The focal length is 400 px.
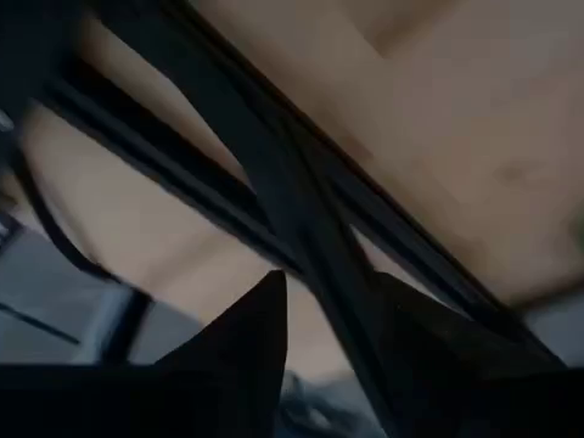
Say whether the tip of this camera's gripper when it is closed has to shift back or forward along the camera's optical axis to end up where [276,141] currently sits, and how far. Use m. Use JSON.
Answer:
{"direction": "forward", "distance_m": 0.064}

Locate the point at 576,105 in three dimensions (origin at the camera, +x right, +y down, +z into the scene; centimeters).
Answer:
(14.6, -5.9, 19.9)

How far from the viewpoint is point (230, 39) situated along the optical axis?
0.182m

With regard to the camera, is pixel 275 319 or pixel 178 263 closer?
pixel 275 319

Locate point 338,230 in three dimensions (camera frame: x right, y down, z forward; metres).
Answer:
(0.020, 0.005, 0.167)

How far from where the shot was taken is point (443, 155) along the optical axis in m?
0.223

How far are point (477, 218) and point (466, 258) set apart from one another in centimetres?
3.6

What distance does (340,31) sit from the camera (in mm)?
180

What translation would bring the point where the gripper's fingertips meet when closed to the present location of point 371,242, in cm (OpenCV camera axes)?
(3.8, -0.5, 13.6)

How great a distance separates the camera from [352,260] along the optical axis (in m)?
0.164

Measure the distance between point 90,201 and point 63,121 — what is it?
0.059 meters

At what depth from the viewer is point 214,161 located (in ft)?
0.723

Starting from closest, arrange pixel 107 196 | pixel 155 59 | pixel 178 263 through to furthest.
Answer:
pixel 155 59 < pixel 107 196 < pixel 178 263

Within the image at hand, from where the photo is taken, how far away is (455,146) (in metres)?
0.219

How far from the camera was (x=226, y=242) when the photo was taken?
0.882ft

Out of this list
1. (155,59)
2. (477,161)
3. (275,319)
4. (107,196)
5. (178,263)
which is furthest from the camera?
(178,263)

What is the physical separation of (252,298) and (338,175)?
5.42 inches

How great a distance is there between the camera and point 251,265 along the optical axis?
284 mm

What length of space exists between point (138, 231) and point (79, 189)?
0.150 ft

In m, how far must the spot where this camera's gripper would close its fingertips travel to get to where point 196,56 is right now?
0.117

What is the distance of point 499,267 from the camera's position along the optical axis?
0.278 meters

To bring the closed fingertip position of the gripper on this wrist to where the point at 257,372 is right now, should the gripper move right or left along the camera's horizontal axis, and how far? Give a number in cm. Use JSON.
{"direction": "left", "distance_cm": 1.7}

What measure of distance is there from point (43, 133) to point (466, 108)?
0.226m

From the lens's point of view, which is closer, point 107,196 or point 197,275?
point 107,196

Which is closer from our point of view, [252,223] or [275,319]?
[275,319]

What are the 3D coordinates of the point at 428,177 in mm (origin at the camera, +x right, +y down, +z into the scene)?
(81, -25, 232)

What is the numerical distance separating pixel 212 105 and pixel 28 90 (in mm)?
84
